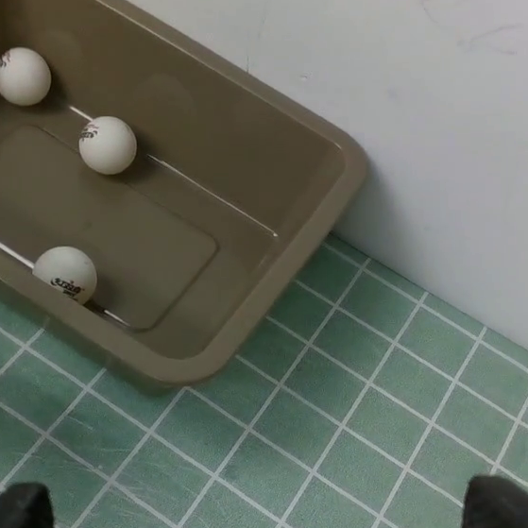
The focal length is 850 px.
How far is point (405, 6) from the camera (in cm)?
48.5
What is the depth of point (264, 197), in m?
0.610
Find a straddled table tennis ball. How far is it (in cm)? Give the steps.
Location: (106, 138)
Endpoints: (78, 145), (136, 145)
Size in pixels = 136 - 78 = 58 px
Physical size ~ 4.0 cm
Distance = focal length * physical size / size in pixels = 850 * 4.0 / 58 = 58.6 cm
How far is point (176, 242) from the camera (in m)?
0.602
